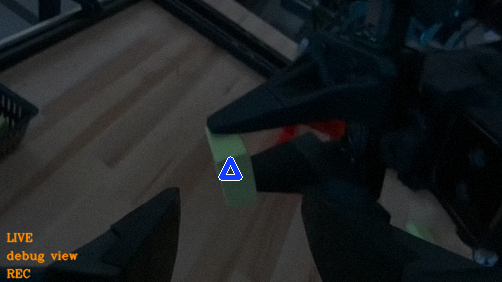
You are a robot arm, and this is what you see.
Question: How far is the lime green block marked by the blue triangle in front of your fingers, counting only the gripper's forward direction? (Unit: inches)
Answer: It's 1.3 in.

